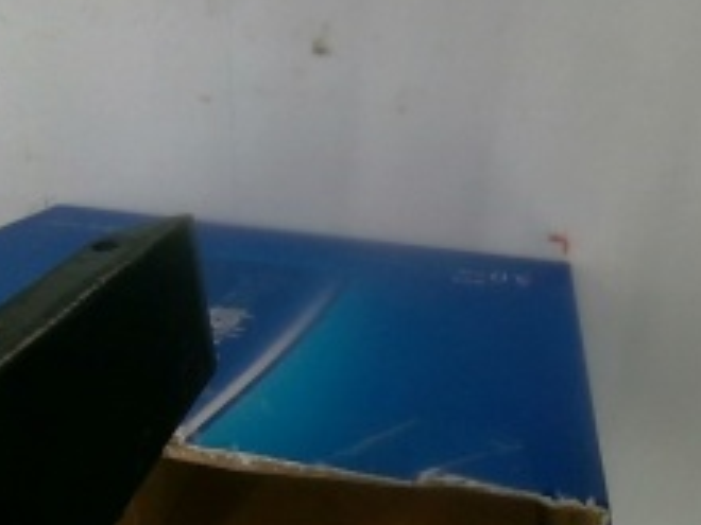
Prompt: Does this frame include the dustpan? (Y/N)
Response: N

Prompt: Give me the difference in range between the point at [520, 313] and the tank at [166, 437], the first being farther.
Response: This photo doesn't show any tank.

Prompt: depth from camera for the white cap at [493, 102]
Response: I can't see the white cap here.

Prompt: So how far away from us is the carton at [390, 361] in this picture?
Response: The estimated depth of the carton at [390, 361] from the camera is 22.2 cm.

